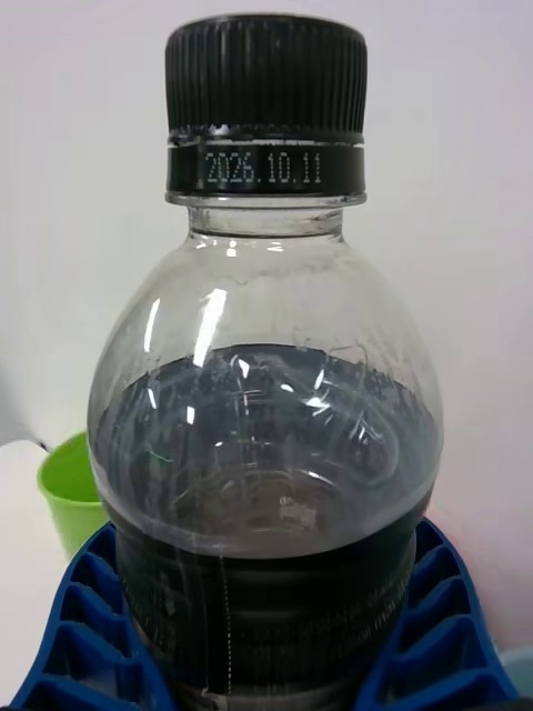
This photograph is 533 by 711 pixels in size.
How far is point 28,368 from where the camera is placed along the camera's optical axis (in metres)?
0.78

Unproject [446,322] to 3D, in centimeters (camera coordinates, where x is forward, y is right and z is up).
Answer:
(28.0, 11.9, 2.3)

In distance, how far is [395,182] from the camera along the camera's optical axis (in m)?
0.27

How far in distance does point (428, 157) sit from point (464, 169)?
0.075ft

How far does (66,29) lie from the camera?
0.43m

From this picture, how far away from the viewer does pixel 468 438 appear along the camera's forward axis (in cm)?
29.8

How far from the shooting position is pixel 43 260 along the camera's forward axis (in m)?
0.62

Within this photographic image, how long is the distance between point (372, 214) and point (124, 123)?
28.0cm

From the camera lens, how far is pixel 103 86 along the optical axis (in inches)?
16.69

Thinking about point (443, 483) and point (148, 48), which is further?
point (148, 48)

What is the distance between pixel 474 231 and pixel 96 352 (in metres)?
0.52

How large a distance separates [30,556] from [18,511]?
0.13 meters

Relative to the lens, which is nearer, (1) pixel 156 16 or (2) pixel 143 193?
(1) pixel 156 16

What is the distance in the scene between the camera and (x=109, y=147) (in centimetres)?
44.9

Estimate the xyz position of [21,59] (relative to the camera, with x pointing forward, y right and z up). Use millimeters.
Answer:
(486, -271, 338)

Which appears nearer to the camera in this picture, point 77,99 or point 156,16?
point 156,16

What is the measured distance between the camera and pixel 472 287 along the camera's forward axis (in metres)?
0.26
